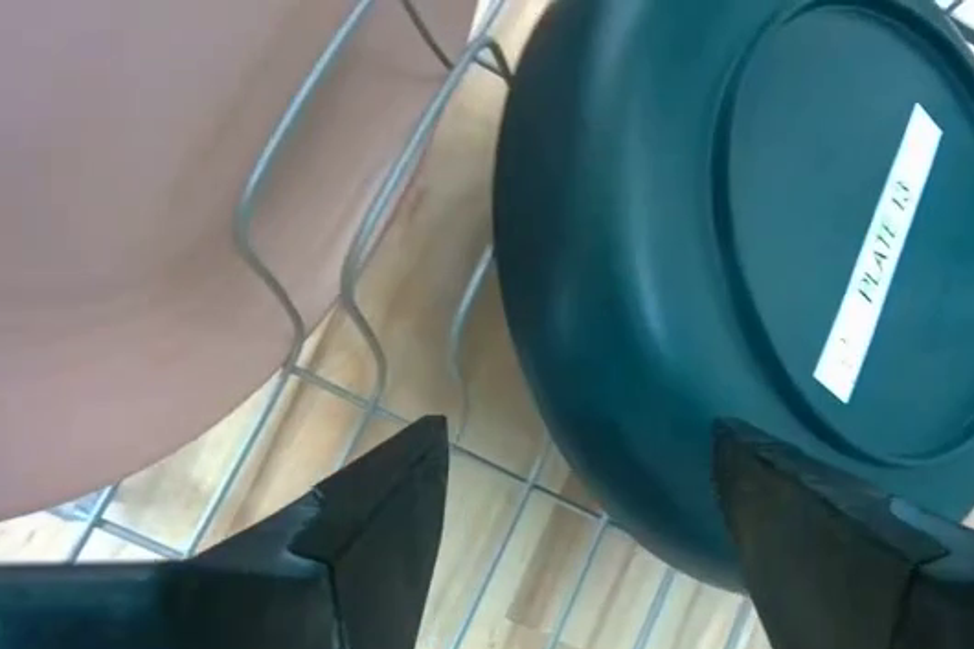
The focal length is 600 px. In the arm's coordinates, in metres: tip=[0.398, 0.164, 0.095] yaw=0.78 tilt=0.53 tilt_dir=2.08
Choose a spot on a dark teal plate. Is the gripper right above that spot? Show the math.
Dark teal plate: at (763, 293)
Going straight down, the gripper lands at: (567, 439)
Gap right in the image ≈ 0.041 m
Gap up in the image ≈ 0.030 m
Image right, in the arm's axes = (cos(yaw), sin(yaw)) = (cos(0.78), sin(0.78)) = (0.711, 0.703)
Image up, in the arm's axes = (-sin(yaw), cos(yaw)) = (-0.703, 0.711)
Move = gap right · image right + gap up · image up = 0.041 · (0.711, 0.703) + 0.030 · (-0.703, 0.711) = (0.008, 0.050) m
New position = tip + move = (0.398, 0.164) + (0.008, 0.050) = (0.406, 0.214) m
Distance to move = √(0.008² + 0.050²) = 0.051 m
Lined up (within 0.02 m)? 0.051 ≥ 0.02, so no
